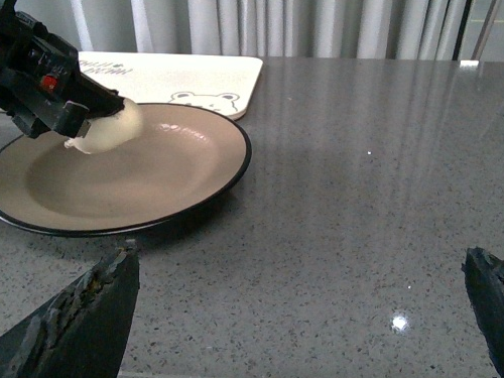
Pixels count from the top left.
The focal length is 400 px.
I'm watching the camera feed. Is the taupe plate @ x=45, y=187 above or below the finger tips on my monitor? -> Above.
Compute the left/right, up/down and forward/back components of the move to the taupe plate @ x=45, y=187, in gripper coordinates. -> Left by 19.2 centimetres / down by 11.5 centimetres / forward by 21.0 centimetres.
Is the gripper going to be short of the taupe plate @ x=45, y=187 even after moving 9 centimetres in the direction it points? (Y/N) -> Y.
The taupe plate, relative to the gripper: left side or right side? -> Left.
